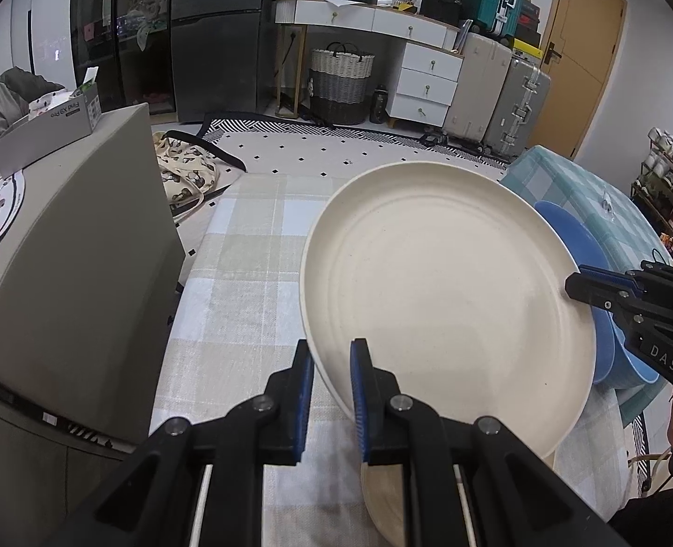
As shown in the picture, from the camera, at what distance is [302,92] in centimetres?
152.0

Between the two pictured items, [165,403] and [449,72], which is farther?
[449,72]

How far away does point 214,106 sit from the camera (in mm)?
1303

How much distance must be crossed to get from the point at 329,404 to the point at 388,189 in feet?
0.599

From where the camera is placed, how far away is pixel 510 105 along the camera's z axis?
4.290ft

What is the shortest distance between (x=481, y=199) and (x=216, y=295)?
26.7 centimetres

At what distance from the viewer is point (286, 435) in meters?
0.069

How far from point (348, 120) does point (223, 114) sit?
71.5cm

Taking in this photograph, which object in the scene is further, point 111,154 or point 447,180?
point 111,154

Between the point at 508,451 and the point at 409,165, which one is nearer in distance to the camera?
the point at 508,451

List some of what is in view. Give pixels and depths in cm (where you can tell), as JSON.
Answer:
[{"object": "grey cabinet", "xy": [55, 242]}, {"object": "large cream plate", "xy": [447, 299], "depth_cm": 16.3}, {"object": "checked tablecloth", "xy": [241, 289], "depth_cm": 29.6}]

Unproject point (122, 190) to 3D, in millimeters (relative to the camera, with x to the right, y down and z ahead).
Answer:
(-301, -116, 309)

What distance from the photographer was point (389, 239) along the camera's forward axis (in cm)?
17.4

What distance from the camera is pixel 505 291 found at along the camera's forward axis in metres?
0.170

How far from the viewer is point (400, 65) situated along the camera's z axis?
4.017 feet

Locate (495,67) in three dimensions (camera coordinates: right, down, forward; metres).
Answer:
(0.924, -1.179, 1.136)

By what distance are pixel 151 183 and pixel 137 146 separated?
83 mm

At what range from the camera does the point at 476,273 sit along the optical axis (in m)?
0.174
